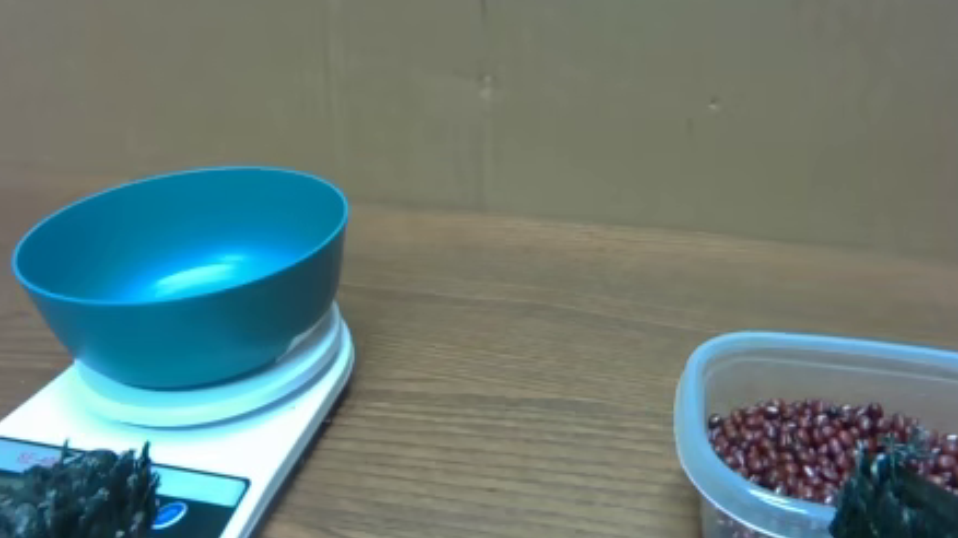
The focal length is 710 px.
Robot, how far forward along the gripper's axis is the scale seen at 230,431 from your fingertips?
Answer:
About 200 millimetres
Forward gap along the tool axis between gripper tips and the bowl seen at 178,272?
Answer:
About 317 millimetres
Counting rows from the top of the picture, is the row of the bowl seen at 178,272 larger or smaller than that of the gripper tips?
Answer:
Smaller
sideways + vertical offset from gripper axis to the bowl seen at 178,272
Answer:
Left 203 millimetres / down 137 millimetres
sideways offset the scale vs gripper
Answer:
Left 132 millimetres
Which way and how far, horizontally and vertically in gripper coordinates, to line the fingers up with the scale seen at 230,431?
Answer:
Left 132 millimetres / down 162 millimetres
